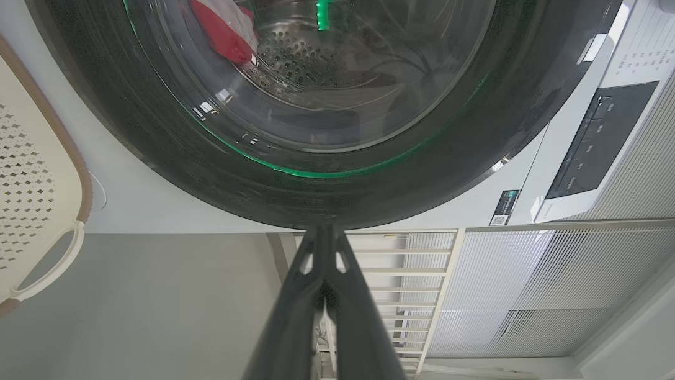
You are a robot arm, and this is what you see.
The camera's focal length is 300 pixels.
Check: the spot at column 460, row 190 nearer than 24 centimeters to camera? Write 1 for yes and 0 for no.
0
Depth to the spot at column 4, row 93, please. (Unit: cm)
~31.2 centimeters.
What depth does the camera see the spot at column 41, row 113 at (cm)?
~32.9 centimeters.
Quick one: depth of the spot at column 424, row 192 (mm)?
~354 millimeters.
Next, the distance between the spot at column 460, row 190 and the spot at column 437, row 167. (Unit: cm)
~3.5 centimeters.
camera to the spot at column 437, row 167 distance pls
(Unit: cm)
~34.8 centimeters.
